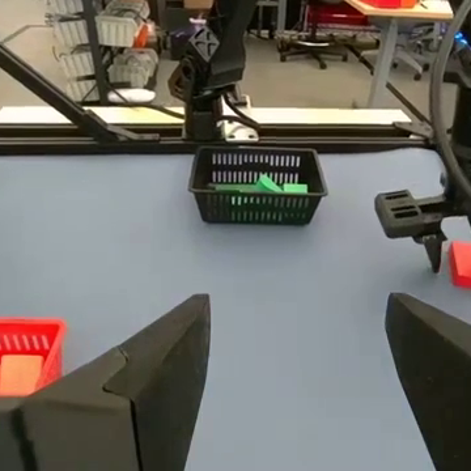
(1) A mislabeled point sits on the green block seen at (291, 187) although it was supposed to mark the red block seen at (469, 272). Is the mistake an offset to the left or right?
Solution: left
(2) Taking min over x of the image's centre point and the red block seen at (469, 272), which would be picked, the centre or the object?
Solution: the centre
